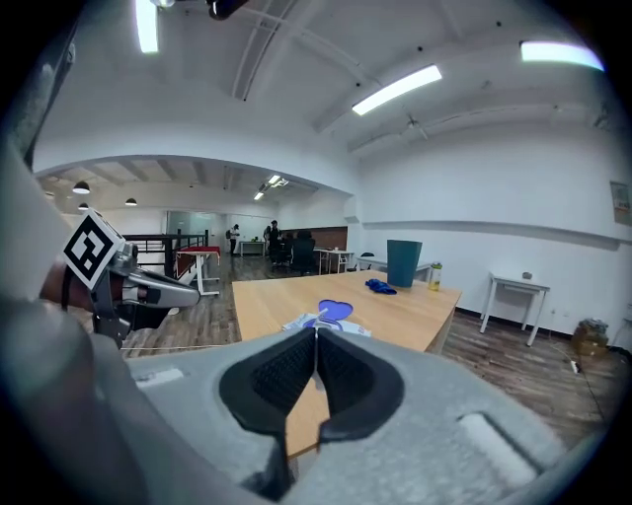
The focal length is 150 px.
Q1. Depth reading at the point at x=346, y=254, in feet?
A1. 12.1

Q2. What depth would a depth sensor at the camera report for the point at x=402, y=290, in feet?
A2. 2.6

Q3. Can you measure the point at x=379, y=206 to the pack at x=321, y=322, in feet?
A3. 10.5

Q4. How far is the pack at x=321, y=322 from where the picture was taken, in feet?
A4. 1.2

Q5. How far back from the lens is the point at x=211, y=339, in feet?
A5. 3.7

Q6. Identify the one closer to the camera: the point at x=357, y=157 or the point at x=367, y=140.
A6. point at x=367, y=140

